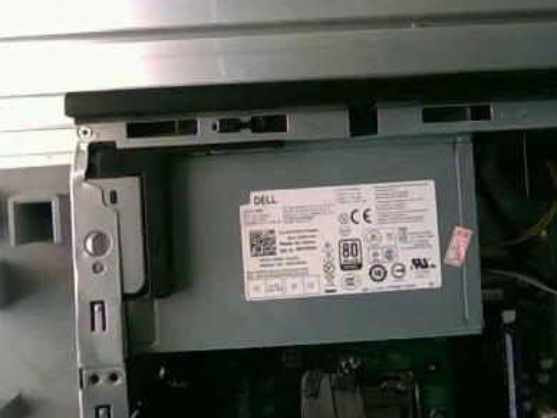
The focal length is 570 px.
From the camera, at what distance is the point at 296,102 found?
0.211m

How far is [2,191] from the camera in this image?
0.378 metres

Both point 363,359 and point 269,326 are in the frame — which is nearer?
point 269,326

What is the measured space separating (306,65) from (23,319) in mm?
250

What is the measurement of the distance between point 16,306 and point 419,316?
0.275 meters

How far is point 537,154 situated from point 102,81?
27.7cm

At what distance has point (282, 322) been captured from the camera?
8.87 inches

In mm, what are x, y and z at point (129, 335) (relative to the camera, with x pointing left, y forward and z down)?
(57, 225, 49)

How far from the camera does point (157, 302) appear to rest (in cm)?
22.5

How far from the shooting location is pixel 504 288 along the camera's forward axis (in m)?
0.362

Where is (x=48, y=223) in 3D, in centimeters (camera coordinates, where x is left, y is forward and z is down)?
(14.6, 36.6, 0.9)

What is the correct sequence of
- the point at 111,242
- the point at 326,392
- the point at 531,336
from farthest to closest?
the point at 531,336, the point at 111,242, the point at 326,392

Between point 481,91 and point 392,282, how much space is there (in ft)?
0.265

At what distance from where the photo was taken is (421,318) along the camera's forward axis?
22.5 cm

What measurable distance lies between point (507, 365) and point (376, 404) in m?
0.084

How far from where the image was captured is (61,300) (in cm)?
37.9

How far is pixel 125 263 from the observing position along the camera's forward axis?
0.213 meters

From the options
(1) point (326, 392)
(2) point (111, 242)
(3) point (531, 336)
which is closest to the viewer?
(1) point (326, 392)

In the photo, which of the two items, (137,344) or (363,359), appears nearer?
(137,344)

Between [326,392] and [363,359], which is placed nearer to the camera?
[326,392]

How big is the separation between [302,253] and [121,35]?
0.234m

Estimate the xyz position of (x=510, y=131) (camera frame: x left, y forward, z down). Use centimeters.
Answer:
(-9.1, 21.8, -3.0)

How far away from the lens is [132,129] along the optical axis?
214 millimetres
